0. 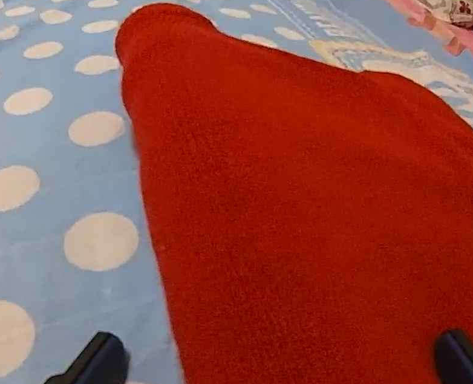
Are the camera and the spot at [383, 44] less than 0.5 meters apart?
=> yes
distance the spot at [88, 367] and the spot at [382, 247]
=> Taking depth into account, the spot at [88, 367] and the spot at [382, 247] are 0.096 meters apart.
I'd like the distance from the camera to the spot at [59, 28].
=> The camera is separated from the spot at [59, 28] by 0.266 meters.
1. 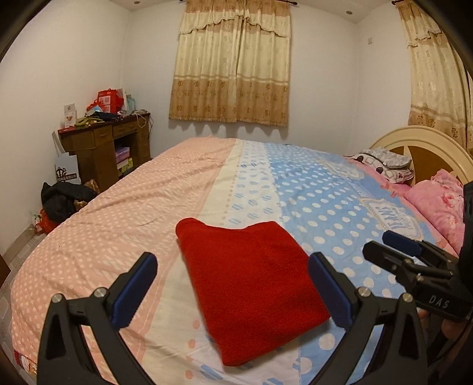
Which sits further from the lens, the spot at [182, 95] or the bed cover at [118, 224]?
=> As for the bed cover at [118, 224] and the spot at [182, 95], the farther away is the spot at [182, 95].
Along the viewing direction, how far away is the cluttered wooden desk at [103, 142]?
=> The depth of the cluttered wooden desk at [103, 142] is 1.319 meters.
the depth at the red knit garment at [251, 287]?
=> The red knit garment at [251, 287] has a depth from the camera of 0.230 meters.
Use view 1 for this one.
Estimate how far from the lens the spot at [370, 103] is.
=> The distance from the camera to the spot at [370, 103] is 1.410 meters.
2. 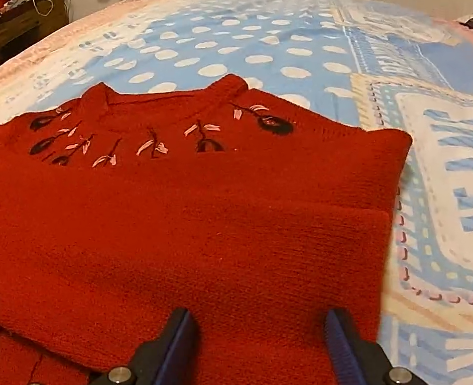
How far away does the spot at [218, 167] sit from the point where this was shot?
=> In this image, the depth of the spot at [218, 167] is roughly 0.179 meters.
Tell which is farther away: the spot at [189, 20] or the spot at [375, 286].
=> Of the spot at [189, 20] and the spot at [375, 286], the more remote from the camera is the spot at [189, 20].
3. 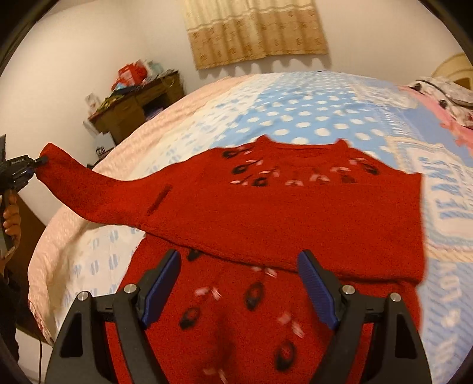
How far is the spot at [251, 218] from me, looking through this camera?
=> The spot at [251, 218] appears at a camera distance of 0.216 meters.
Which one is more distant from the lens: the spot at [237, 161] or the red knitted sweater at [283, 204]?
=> Depth comparison of the spot at [237, 161] and the red knitted sweater at [283, 204]: the farther is the spot at [237, 161].
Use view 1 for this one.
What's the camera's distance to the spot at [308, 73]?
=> The spot at [308, 73] sits 1.690 meters from the camera.
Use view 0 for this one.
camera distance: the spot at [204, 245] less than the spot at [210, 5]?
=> yes
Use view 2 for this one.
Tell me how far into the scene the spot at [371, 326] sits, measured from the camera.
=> The camera sees the spot at [371, 326] at a depth of 0.103 meters.
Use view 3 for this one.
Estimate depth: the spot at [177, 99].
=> The z-distance from the camera to the spot at [177, 99] is 1.950 meters.
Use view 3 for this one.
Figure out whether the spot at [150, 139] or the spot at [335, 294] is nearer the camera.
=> Depth-wise, of the spot at [335, 294] and the spot at [150, 139], the nearer is the spot at [335, 294].
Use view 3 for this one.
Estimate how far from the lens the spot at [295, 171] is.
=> Looking through the camera, the spot at [295, 171] is about 0.256 meters away.
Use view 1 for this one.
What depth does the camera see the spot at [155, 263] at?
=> The spot at [155, 263] appears at a camera distance of 0.102 meters.
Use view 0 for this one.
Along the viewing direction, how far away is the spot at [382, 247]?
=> Relative to the camera, the spot at [382, 247] sits at a depth of 0.111 meters.
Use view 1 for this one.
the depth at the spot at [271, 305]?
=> The z-distance from the camera to the spot at [271, 305] is 0.205 meters.
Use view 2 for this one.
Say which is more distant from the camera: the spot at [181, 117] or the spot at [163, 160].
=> From the camera's viewpoint, the farther of the spot at [181, 117] and the spot at [163, 160] is the spot at [181, 117].
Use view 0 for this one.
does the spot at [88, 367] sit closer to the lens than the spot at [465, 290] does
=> yes
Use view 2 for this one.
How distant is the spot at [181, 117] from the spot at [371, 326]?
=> As the crow flies, the spot at [371, 326] to the spot at [181, 117] is 0.197 meters.
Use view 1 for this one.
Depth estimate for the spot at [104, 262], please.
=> Looking through the camera, the spot at [104, 262] is about 0.266 meters away.
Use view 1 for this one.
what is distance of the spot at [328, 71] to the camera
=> The camera depth at the spot at [328, 71] is 1.619 meters.
